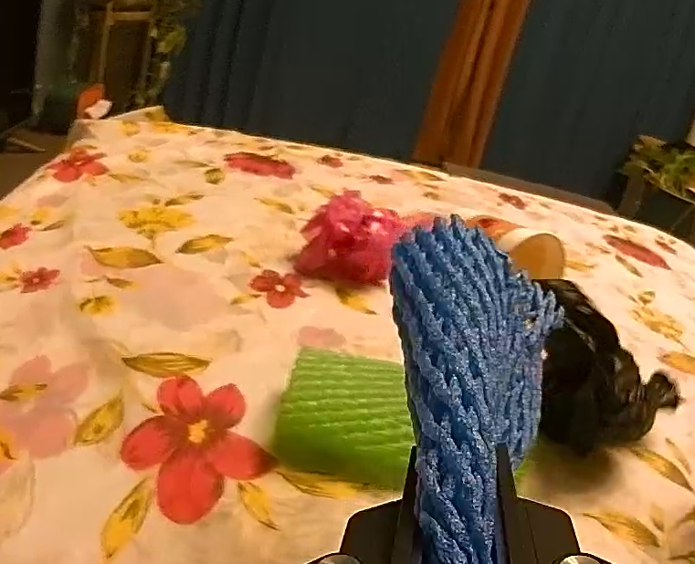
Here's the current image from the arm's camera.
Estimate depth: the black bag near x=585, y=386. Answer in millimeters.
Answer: The camera is 251 mm from the black bag near x=585, y=386.
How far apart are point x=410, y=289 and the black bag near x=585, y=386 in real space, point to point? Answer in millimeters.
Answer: That's roughly 163 mm.
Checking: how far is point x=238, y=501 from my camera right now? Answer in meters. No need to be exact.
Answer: About 0.21 m.
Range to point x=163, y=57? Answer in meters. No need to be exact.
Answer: About 1.89 m.
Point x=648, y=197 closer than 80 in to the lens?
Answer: Yes
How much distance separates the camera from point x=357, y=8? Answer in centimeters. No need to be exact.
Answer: 273 cm or so.
